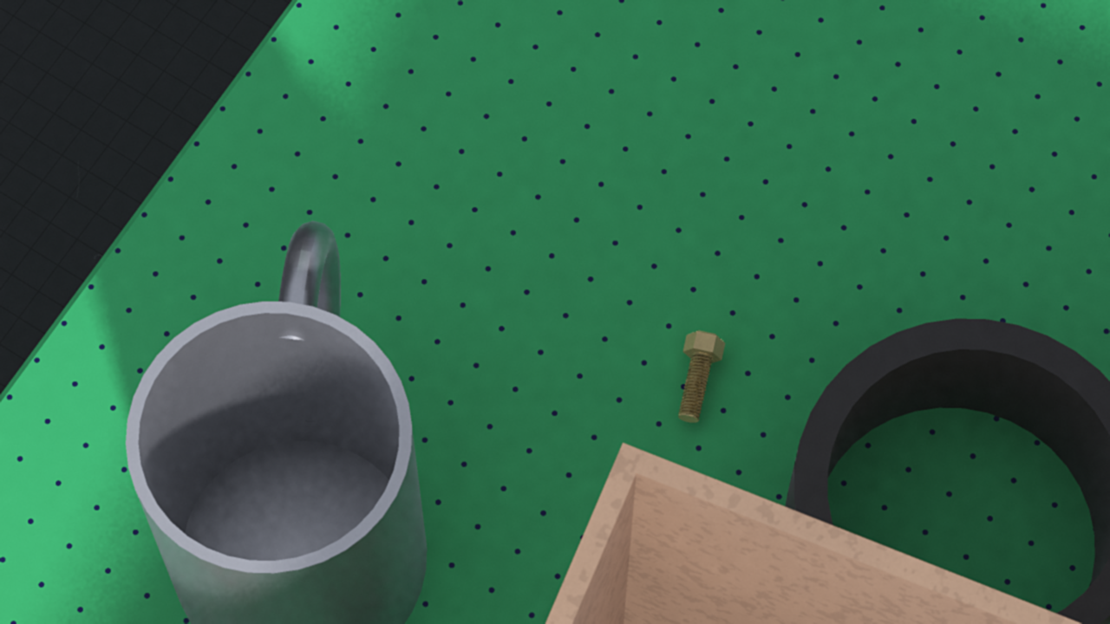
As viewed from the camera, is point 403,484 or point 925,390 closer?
point 403,484

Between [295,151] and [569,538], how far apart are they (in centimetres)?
13.7

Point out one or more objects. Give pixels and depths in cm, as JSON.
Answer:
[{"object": "bolt", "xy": [698, 371], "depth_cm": 90.0}]

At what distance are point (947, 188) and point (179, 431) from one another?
0.233 m

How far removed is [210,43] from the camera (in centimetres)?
182.3

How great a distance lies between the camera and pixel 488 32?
94.2 cm

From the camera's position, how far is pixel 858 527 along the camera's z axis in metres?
0.892

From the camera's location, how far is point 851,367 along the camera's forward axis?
2.810ft

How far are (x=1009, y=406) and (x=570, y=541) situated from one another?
0.124 metres

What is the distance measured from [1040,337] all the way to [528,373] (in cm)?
14.2

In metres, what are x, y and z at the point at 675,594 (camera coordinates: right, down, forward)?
(0.027, 0.063, 0.736)

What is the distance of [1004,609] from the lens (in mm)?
657

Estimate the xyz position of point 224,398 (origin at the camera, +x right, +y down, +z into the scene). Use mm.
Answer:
(-85, 22, 847)

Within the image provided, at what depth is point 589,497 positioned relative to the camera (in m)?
0.894

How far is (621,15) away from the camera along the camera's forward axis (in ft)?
3.097

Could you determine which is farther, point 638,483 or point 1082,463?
point 1082,463

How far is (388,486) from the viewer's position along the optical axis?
2.578ft

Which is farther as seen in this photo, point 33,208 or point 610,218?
point 33,208
